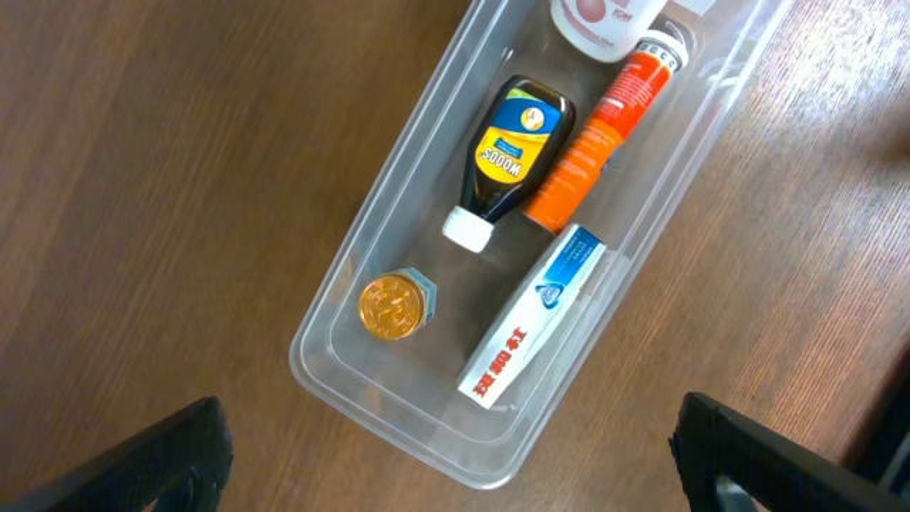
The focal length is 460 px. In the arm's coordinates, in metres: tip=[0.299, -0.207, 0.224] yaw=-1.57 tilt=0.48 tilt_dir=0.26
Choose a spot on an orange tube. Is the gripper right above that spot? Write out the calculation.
Orange tube: pixel (659, 57)
Spot straight below the gripper: (496, 312)
Error right in the image ~ 0.097 m
Error up in the image ~ 0.158 m
Image right, in the arm's axes = (cos(yaw), sin(yaw)) = (cos(-1.57), sin(-1.57)) = (0.001, -1.000)
Image up, in the arm's axes = (-sin(yaw), cos(yaw)) = (1.000, 0.001)
Move = error right * image right + error up * image up = 0.097 * (0.001, -1.000) + 0.158 * (1.000, 0.001) = (0.158, -0.097) m
New position = tip + move = (0.299, -0.207) + (0.158, -0.097) = (0.457, -0.304) m
Length of the move = sqrt(0.158**2 + (-0.097)**2) = 0.185 m
Lined up (within 0.02 m)? 0.185 >= 0.02, so no
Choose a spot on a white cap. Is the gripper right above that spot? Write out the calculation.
White cap: pixel (465, 228)
Spot straight below the gripper: (496, 312)
Error right in the image ~ -0.020 m
Error up in the image ~ 0.053 m
Image right, in the arm's axes = (cos(yaw), sin(yaw)) = (cos(-1.57), sin(-1.57)) = (0.001, -1.000)
Image up, in the arm's axes = (-sin(yaw), cos(yaw)) = (1.000, 0.001)
Move = error right * image right + error up * image up = -0.020 * (0.001, -1.000) + 0.053 * (1.000, 0.001) = (0.053, 0.020) m
New position = tip + move = (0.299, -0.207) + (0.053, 0.020) = (0.352, -0.187) m
Length of the move = sqrt(0.053**2 + 0.020**2) = 0.057 m
Lined up (within 0.02 m)? 0.057 >= 0.02, so no
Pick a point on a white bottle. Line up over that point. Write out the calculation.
White bottle: pixel (602, 26)
Spot straight below the gripper: (496, 312)
Error right in the image ~ 0.061 m
Error up in the image ~ 0.174 m
Image right, in the arm's axes = (cos(yaw), sin(yaw)) = (cos(-1.57), sin(-1.57)) = (0.001, -1.000)
Image up, in the arm's axes = (-sin(yaw), cos(yaw)) = (1.000, 0.001)
Move = error right * image right + error up * image up = 0.061 * (0.001, -1.000) + 0.174 * (1.000, 0.001) = (0.174, -0.061) m
New position = tip + move = (0.299, -0.207) + (0.174, -0.061) = (0.473, -0.268) m
Length of the move = sqrt(0.174**2 + (-0.061)**2) = 0.184 m
Lined up before moving (within 0.02 m)? 0.184 >= 0.02, so no
